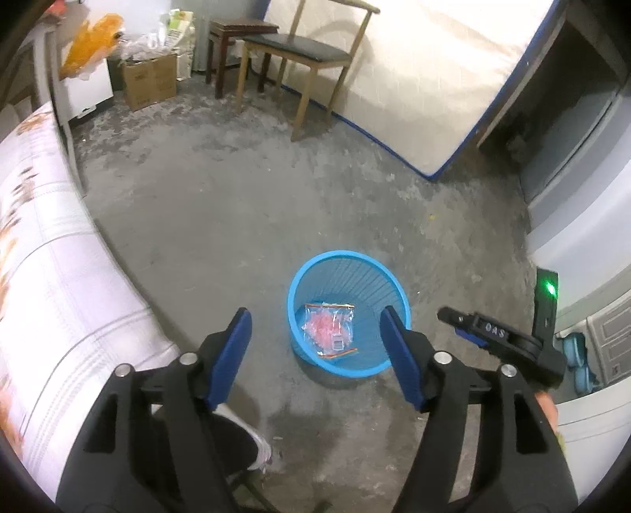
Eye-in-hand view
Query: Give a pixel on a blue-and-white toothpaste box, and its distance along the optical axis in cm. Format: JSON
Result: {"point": null, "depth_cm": null}
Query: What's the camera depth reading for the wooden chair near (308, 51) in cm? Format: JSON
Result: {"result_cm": 69.3}
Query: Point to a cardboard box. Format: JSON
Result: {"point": [150, 81]}
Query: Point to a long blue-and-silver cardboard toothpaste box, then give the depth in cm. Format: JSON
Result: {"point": null, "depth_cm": null}
